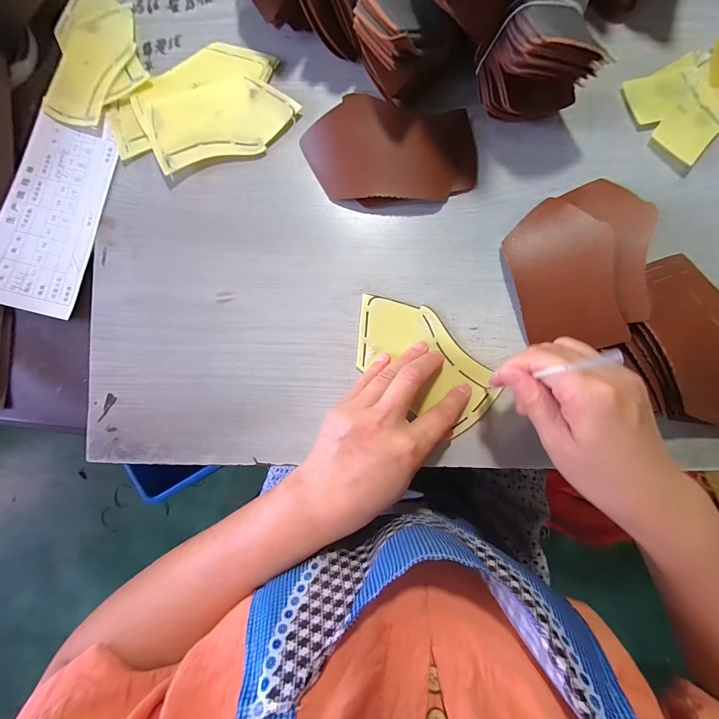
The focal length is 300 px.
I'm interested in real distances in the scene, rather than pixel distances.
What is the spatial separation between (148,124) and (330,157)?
0.570ft

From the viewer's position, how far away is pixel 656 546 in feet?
0.621

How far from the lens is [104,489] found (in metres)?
1.126

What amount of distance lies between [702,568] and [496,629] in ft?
0.423

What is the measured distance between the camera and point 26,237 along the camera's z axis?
0.290m

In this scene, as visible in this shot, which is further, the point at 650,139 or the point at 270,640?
the point at 650,139

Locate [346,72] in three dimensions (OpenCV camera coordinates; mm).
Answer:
(-13, -285, 302)

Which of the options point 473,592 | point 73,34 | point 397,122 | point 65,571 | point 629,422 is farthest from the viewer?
point 65,571

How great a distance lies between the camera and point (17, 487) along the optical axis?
1.221 meters

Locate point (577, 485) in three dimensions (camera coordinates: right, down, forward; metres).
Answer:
(0.146, 0.085, 0.203)

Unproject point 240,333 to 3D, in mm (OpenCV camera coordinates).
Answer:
(-111, -24, 283)

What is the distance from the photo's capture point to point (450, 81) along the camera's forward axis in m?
0.286

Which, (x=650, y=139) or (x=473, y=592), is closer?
(x=473, y=592)

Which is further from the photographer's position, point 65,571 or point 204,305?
point 65,571

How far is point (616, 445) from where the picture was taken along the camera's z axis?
0.575ft

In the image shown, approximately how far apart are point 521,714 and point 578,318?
0.868 feet

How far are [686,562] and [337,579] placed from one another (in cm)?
22.0

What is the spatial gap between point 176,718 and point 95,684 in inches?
3.58

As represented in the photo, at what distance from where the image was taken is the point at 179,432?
0.910 ft

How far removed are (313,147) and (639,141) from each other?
0.312 metres

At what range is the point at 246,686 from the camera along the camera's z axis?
0.166 meters

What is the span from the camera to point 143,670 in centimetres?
21.4

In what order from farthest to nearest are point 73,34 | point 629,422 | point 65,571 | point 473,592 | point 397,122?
point 65,571 → point 73,34 → point 397,122 → point 473,592 → point 629,422
